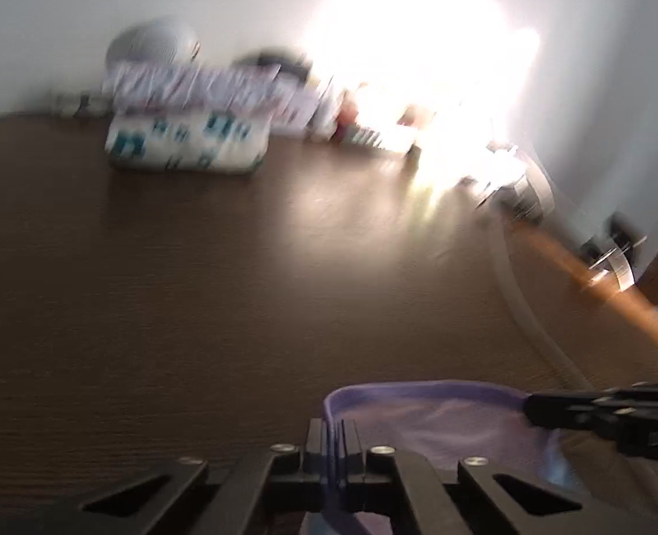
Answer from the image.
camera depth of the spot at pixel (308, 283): 280 millimetres
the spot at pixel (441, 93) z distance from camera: 635 millimetres
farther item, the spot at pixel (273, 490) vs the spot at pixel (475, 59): the spot at pixel (475, 59)
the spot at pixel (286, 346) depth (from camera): 227 millimetres
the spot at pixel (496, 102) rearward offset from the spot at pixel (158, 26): 237 millimetres
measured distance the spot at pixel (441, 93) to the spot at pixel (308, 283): 498 millimetres
